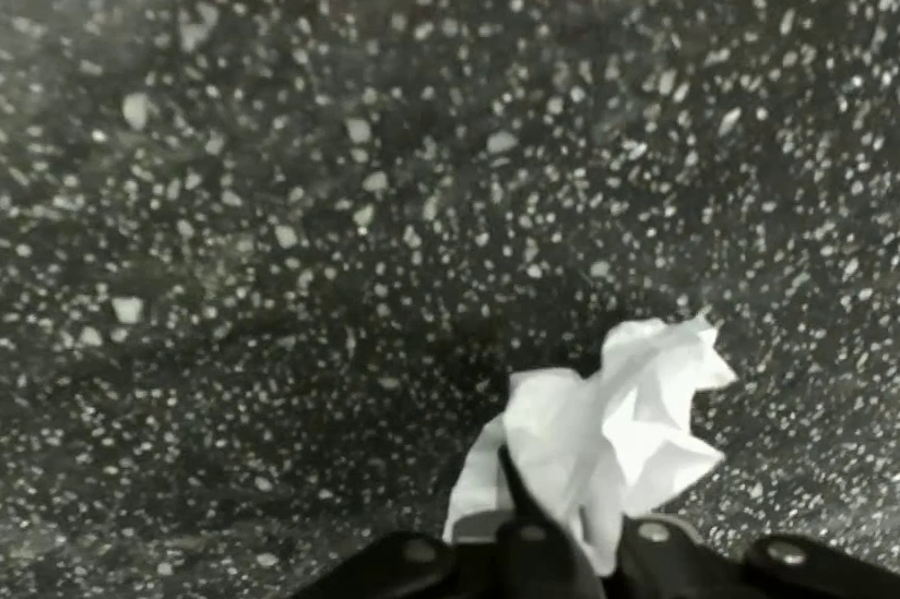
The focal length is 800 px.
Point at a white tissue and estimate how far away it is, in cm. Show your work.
Pixel: (610, 456)
Endpoints: (504, 412), (716, 462)
Span in pixels = √((716 − 504)² + (462 − 412)²) = 218 px
True span ≈ 3.9 cm
Depth = focal length × true span / span in pixels = 800 × 3.9 / 218 = 14.3 cm
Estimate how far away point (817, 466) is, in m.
0.196
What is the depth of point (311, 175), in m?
0.135
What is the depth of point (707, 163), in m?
0.142
